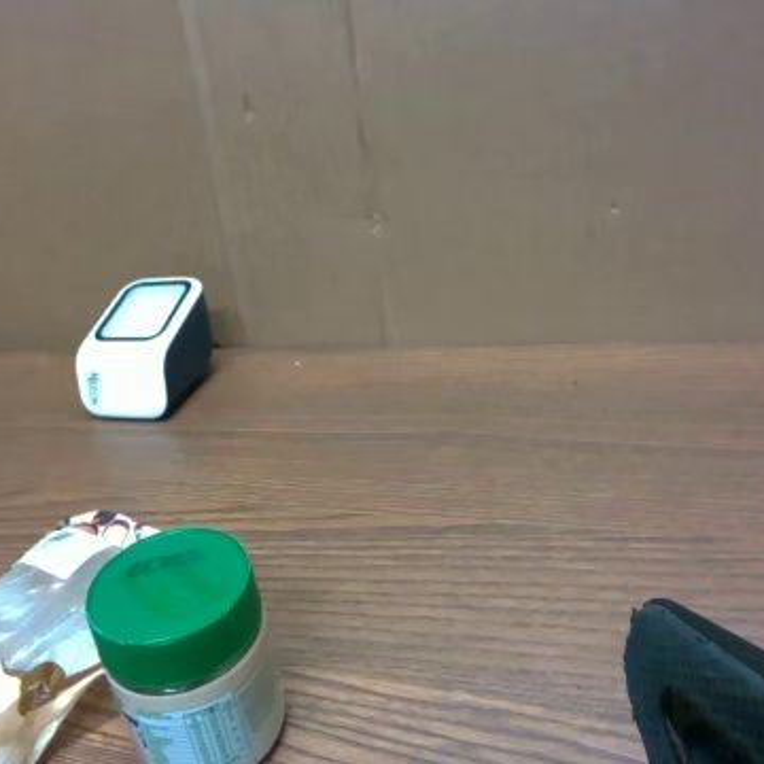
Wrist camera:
gap between jaw tips and the jar seen at (x=175, y=605)? ~174 millimeters.
